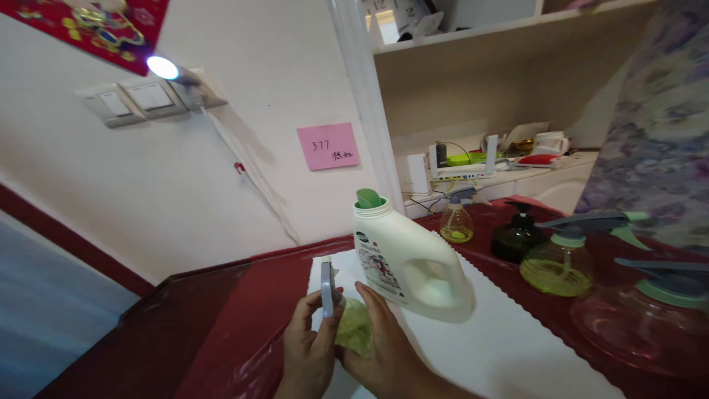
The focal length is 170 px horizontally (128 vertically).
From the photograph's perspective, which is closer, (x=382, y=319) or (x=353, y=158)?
(x=382, y=319)

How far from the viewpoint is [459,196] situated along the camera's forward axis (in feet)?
1.344

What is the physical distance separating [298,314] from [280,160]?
0.423 metres

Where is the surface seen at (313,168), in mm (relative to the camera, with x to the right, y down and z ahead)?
(-97, -112, 479)

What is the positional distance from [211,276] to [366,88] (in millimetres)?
825

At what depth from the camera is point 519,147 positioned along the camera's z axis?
2.704 feet

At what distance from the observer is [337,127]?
43.5 cm

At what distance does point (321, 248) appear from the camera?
570mm

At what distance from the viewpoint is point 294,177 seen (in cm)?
48.6

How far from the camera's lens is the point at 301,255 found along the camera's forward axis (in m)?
0.561

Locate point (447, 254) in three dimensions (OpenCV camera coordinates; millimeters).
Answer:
(135, 99, 237)

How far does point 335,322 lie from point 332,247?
337 mm

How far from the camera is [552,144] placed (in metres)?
0.671

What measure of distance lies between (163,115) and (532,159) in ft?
3.693

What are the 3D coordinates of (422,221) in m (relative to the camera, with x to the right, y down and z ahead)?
(0.246, 0.100, 0.577)

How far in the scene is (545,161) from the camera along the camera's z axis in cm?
62.3

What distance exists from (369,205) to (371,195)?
2.2cm

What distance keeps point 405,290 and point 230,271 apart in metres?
0.553

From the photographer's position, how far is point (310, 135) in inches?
17.26
